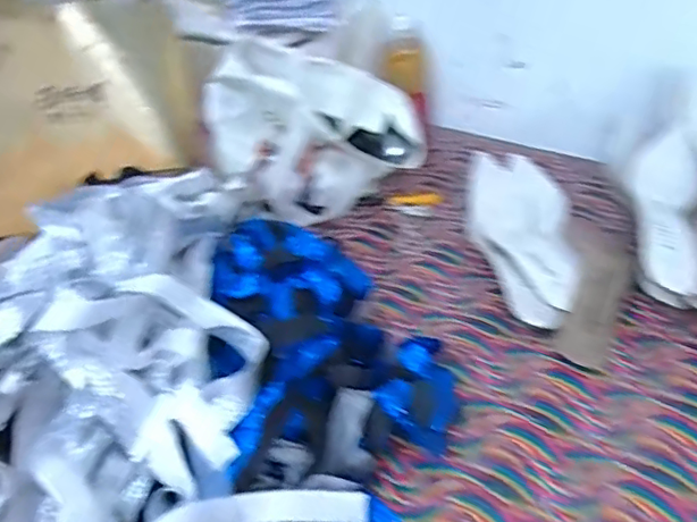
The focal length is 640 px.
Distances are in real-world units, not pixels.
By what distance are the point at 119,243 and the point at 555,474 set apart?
0.42 meters

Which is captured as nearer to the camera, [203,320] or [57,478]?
[57,478]

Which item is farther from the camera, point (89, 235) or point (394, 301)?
point (394, 301)

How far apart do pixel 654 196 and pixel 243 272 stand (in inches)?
17.84

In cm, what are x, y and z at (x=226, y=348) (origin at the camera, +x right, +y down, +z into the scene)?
(-11.3, 8.2, 59.1)

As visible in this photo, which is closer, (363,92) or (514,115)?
(363,92)

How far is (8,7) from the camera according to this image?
80.2cm

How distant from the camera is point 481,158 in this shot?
860 millimetres

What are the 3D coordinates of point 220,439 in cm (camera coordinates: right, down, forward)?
(-10.1, 14.1, 50.2)

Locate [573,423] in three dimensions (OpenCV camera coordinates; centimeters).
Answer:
(20.1, 14.5, 56.7)

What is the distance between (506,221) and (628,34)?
36.2 cm

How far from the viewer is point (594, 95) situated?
942mm

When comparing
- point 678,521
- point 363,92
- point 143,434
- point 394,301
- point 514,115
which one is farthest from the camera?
point 514,115

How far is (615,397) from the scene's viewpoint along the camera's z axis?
582 mm

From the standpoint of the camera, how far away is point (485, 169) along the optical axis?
83.5 cm

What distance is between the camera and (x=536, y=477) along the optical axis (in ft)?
1.72

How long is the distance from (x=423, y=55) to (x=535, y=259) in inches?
18.24

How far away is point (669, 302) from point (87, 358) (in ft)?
1.82

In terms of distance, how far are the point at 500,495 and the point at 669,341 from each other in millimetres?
253

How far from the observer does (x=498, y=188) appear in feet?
2.65

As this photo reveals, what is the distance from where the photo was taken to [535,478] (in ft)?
1.72

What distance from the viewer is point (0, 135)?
2.802 ft

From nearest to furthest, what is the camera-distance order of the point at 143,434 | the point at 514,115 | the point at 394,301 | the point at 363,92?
the point at 143,434
the point at 394,301
the point at 363,92
the point at 514,115
